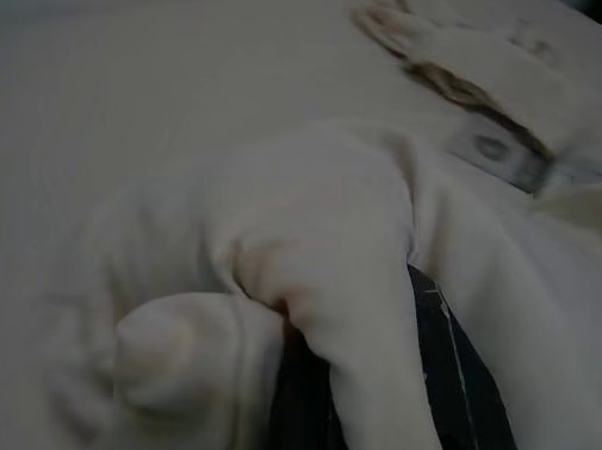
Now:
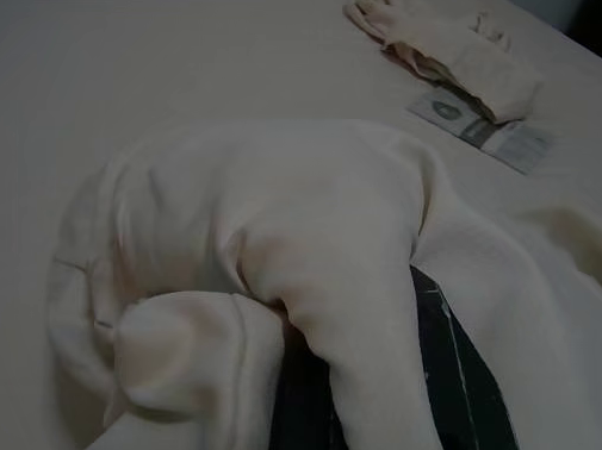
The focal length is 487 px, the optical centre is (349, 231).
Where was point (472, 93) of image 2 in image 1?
[516, 121]
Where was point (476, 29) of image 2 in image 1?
[514, 40]
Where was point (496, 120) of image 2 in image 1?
[548, 153]
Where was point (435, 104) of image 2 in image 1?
[477, 140]
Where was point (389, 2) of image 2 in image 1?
[408, 10]
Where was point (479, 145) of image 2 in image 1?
[533, 192]
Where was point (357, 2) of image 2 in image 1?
[368, 9]
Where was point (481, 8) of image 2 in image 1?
[506, 3]
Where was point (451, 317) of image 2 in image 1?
on the gripper
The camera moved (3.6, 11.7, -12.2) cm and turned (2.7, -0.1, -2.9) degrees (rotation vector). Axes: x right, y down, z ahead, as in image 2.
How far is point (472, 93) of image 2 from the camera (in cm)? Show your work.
Same point in image 1: (516, 121)
Lens distortion: small
With the camera's turn undone = (516, 121) rotated by (-2.7, 0.1, 2.9) degrees = (520, 153)
Parallax in y = 153 - 93 = 60 px
Pixels from centre = 153 - 231 = -78 px
Depth = (focal length * move down - pixels from centre * move ahead) / parallax = (487 * 11.7 - (-78) * (-12.2)) / 60 = (5697.9 - 951.6) / 60 = 4746.3 / 60 = 79.1 cm
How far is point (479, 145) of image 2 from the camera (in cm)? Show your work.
Same point in image 1: (533, 192)
Lens distortion: small
With the camera's turn undone = (533, 192) rotated by (-2.7, 0.1, 2.9) degrees = (535, 224)
Parallax in y = 224 - 145 = 79 px
Pixels from centre = 224 - 231 = -7 px
Depth = (focal length * move down - pixels from centre * move ahead) / parallax = (487 * 11.7 - (-7) * (-12.2)) / 79 = (5697.9 - 85.4) / 79 = 5612.5 / 79 = 71.0 cm
